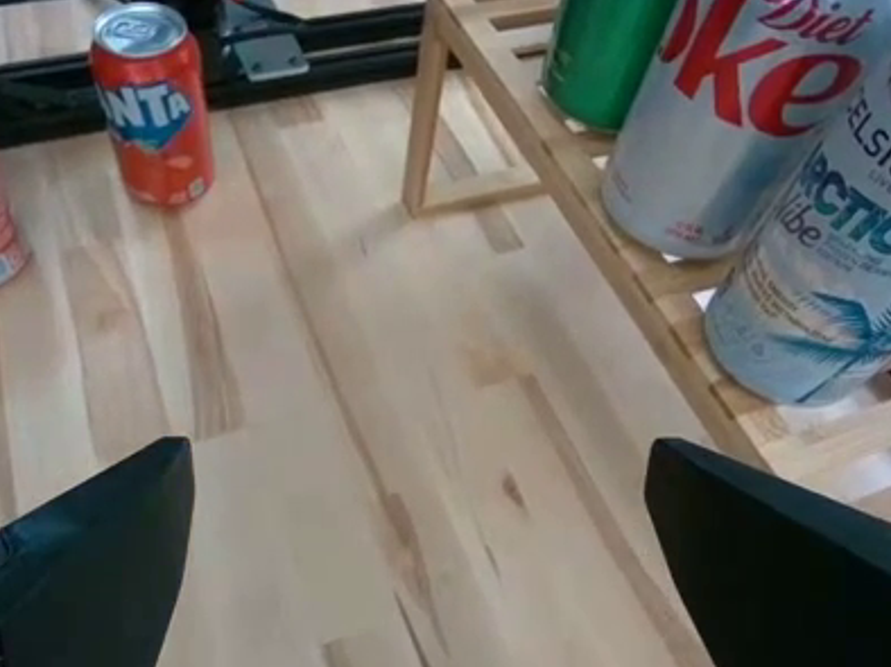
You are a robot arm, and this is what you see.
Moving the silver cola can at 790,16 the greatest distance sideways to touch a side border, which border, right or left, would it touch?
Left
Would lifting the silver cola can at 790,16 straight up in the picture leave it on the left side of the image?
No
